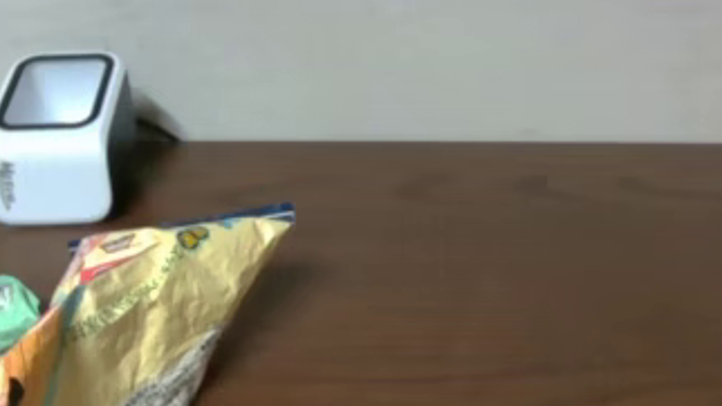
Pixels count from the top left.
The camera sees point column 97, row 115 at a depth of 0.492 metres.
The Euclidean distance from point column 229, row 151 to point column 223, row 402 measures 0.296 metres.
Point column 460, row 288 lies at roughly 0.420 metres from the camera.
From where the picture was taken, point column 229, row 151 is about 0.601 metres away.
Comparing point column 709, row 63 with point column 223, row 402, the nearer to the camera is point column 223, row 402.
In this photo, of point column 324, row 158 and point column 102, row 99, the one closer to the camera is point column 102, row 99.
